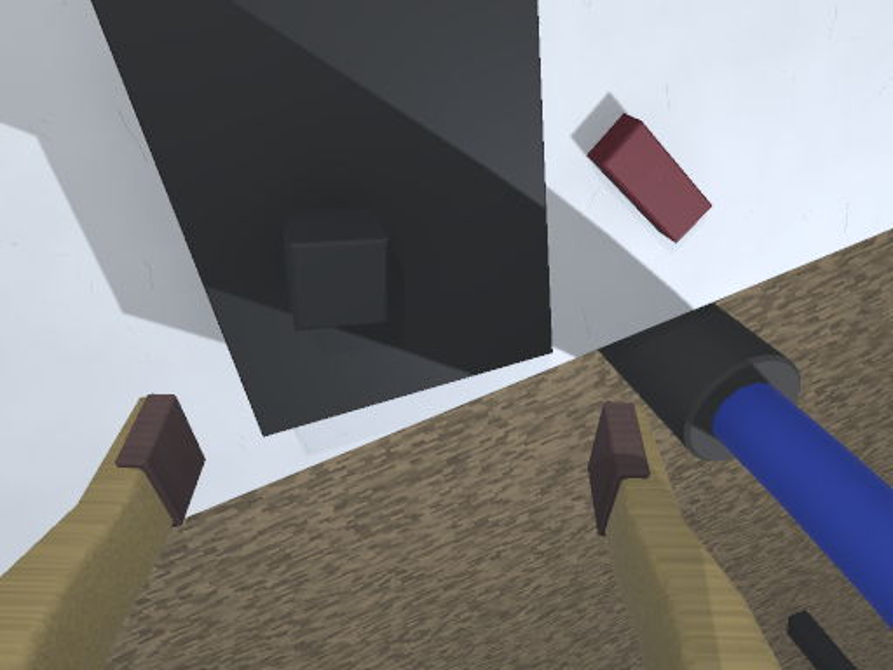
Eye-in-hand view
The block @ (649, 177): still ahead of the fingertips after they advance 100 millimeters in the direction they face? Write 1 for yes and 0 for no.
1
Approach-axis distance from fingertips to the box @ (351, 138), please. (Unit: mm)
116
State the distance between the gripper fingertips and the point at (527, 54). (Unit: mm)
147
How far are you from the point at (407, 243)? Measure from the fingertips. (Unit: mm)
118
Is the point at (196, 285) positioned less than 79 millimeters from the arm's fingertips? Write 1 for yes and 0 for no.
0
